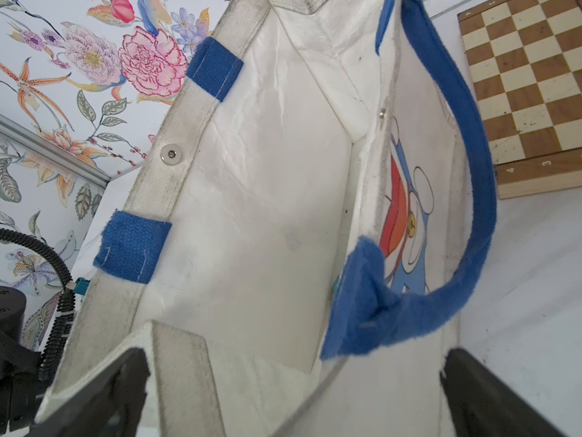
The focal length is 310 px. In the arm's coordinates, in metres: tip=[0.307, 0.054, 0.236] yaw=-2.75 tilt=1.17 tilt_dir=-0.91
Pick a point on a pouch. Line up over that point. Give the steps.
Pouch: pixel (269, 216)
Where the gripper would land: (440, 409)
Error right in the picture: about -0.087 m
Error up in the picture: about 0.131 m
Picture right, in the arm's axes = (cos(yaw), sin(yaw)) = (cos(-2.75), sin(-2.75)) = (-0.924, -0.382)
Picture up, in the arm's axes = (-sin(yaw), cos(yaw)) = (0.382, -0.924)
Move = error right * picture right + error up * picture up = -0.087 * (-0.924, -0.382) + 0.131 * (0.382, -0.924) = (0.130, -0.088) m
Goal = tip + move = (0.307, 0.054) + (0.130, -0.088) = (0.437, -0.034) m
Length of the move = sqrt(0.130^2 + (-0.088)^2) = 0.157 m
Lined up to begin with (within 0.02 m)? 0.157 >= 0.02, so no
